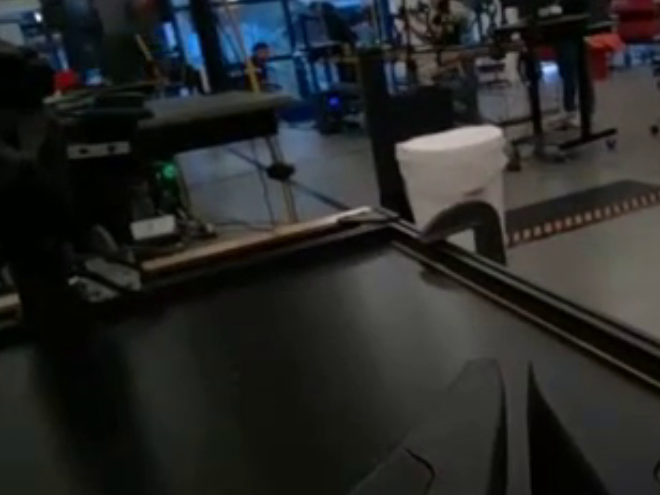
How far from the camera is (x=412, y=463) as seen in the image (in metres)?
0.069

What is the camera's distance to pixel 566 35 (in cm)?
444.3

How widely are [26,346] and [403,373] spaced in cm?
38.2

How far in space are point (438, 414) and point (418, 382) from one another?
414 millimetres

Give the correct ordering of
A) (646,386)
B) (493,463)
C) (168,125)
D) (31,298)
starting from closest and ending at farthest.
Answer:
(493,463), (646,386), (31,298), (168,125)

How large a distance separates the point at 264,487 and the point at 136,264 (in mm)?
441

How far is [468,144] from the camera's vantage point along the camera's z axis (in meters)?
2.734

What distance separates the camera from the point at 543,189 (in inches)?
154.22

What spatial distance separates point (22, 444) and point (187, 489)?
6.25 inches

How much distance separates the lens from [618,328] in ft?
1.524

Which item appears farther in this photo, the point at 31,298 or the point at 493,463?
the point at 31,298

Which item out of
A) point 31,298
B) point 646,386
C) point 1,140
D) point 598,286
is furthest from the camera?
point 598,286

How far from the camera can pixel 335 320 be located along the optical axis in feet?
2.030

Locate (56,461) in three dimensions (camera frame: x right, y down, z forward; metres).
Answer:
(-0.175, 0.140, 0.484)

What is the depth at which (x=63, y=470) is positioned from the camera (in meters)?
0.470

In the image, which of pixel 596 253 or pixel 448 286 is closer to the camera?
pixel 448 286

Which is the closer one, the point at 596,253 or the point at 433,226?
the point at 433,226

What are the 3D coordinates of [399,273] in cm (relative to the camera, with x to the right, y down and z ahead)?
(7.2, 2.6, 70.2)

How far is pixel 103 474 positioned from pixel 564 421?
0.430 meters

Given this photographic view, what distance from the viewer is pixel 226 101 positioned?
1.336m

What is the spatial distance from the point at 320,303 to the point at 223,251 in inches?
7.65

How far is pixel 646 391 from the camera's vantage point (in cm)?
41.0

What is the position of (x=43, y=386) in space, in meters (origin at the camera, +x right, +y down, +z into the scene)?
(-0.224, 0.112, 0.598)
